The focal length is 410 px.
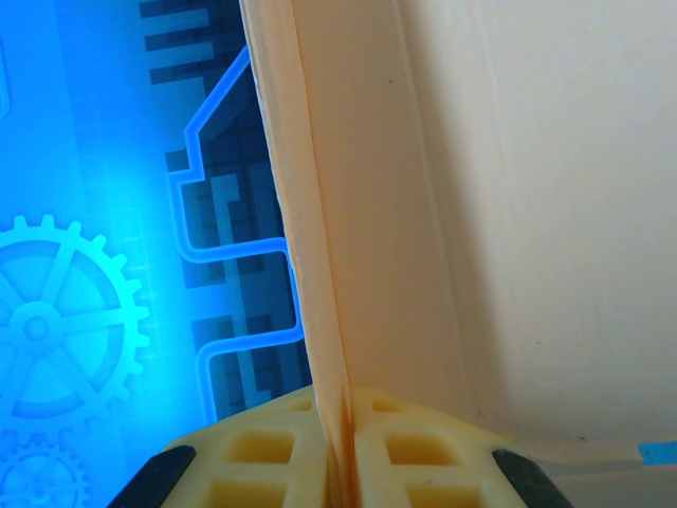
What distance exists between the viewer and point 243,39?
20.45 inches

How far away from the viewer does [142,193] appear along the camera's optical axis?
0.520 meters

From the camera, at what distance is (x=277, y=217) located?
0.518 meters

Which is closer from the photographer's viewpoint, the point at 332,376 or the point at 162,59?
the point at 332,376

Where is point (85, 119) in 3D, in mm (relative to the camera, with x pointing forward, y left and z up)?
(521, 323, 171)

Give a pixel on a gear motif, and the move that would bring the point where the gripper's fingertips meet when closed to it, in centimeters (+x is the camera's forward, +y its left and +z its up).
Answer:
[53,319], offset (42.8, 36.5, -5.0)

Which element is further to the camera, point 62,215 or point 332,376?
point 62,215

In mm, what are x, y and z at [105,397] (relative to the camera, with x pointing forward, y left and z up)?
(519, 297, -183)

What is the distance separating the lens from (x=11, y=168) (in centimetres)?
52.1

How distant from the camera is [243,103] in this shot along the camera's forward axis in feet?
1.702

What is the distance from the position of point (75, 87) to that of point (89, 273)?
0.239 metres

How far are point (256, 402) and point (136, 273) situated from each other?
22.3 centimetres

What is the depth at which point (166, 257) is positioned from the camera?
0.519 meters

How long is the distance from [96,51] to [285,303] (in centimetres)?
40.2

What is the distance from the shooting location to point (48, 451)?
52.0cm

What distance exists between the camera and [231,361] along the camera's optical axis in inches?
20.38

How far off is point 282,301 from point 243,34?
1.121 ft
